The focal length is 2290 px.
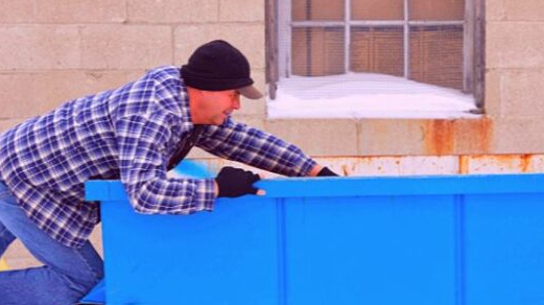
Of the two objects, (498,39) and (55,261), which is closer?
(55,261)

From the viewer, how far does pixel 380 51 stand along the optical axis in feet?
40.6

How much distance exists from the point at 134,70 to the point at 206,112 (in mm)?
4872

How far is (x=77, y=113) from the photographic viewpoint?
7.23 meters

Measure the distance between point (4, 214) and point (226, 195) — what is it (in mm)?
1251

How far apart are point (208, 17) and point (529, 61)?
1.67m

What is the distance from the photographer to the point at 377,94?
39.8 feet

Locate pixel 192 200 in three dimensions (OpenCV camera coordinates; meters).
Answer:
(-0.23, 0.14, 6.55)

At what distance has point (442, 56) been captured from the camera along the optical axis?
12306mm

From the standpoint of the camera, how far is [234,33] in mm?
11833

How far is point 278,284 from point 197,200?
384 millimetres

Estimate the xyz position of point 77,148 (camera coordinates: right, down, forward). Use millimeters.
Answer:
(-610, -11, 7205)

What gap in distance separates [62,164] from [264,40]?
4653 mm

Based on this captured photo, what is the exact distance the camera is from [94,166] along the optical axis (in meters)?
7.20

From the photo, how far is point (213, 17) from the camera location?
1183 centimetres

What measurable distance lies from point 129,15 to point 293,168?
3809 millimetres

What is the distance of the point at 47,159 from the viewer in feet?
24.0

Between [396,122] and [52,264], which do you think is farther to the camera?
[396,122]

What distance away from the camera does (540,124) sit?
11.8 meters

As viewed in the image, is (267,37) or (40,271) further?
(267,37)

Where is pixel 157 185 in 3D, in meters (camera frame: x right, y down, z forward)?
(-0.33, 0.09, 6.54)
